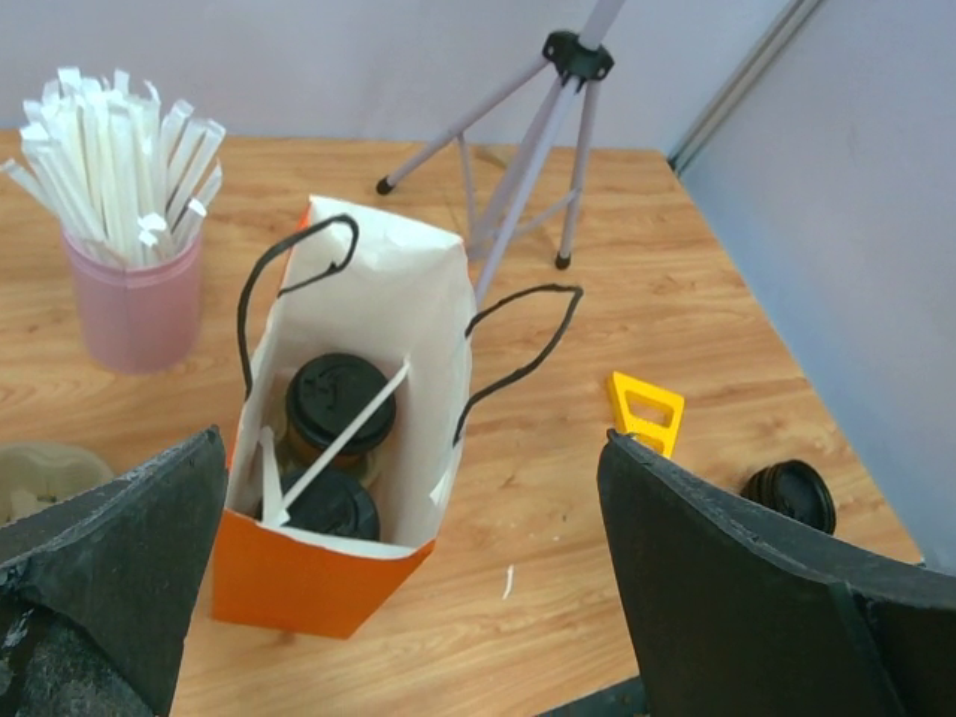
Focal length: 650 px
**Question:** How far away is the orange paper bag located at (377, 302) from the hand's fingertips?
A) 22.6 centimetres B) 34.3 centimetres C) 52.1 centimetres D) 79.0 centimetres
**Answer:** B

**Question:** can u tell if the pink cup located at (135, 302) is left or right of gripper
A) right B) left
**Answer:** B

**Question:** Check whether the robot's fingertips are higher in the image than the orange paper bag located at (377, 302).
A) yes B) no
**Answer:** B

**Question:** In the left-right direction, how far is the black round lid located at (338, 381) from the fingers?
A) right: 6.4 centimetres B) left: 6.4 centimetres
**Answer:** B

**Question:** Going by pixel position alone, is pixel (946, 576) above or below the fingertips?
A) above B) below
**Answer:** B

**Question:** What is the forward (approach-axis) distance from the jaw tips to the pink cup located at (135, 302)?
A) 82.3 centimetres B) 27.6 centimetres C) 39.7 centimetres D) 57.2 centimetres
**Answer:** B

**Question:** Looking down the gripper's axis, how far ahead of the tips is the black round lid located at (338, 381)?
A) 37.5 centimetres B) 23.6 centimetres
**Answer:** B

